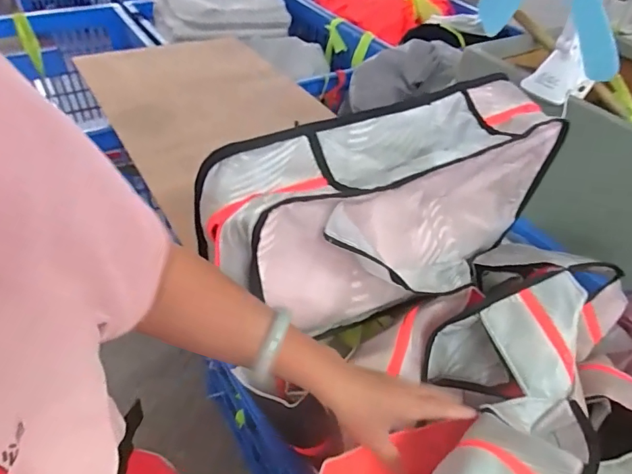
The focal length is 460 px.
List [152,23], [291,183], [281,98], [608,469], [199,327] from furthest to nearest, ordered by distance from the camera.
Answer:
[152,23] → [281,98] → [608,469] → [291,183] → [199,327]

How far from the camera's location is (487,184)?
0.652m

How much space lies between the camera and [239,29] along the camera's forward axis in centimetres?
145.5

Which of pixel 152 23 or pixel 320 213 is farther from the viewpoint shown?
pixel 152 23

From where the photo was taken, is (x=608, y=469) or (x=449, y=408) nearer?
(x=449, y=408)

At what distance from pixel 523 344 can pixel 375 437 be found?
0.232 metres

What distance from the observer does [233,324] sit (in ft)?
1.295

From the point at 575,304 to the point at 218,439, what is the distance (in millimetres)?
805

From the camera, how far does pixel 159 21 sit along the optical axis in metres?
1.494

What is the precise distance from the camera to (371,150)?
52.5cm

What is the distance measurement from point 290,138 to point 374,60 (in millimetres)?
867

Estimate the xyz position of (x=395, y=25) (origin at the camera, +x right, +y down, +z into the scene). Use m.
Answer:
(0.298, -0.792, 1.686)

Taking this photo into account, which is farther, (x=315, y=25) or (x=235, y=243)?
(x=315, y=25)

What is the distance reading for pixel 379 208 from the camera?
541 millimetres

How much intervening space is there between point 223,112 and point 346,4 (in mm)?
875

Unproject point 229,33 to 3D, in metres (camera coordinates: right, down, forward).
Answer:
(-0.271, -0.642, 1.461)

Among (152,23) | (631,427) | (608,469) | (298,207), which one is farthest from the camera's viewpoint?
(152,23)

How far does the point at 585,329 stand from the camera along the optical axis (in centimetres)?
64.9

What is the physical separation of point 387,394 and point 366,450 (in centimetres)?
5.7

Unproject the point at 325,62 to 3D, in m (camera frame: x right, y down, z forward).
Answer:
(0.034, -0.572, 1.495)

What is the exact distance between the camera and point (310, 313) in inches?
19.50

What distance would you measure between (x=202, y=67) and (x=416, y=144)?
2.955ft

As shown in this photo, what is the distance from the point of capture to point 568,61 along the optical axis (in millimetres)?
726
